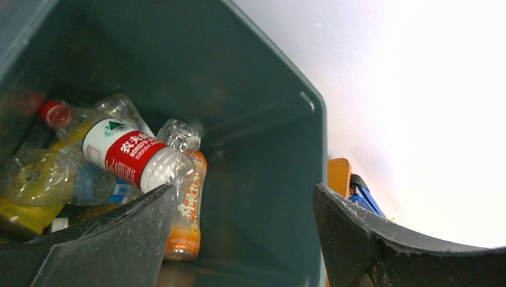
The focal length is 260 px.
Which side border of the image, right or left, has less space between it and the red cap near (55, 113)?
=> left
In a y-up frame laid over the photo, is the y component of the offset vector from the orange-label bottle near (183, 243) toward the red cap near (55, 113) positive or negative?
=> positive
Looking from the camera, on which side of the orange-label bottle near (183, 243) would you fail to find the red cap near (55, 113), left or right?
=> right
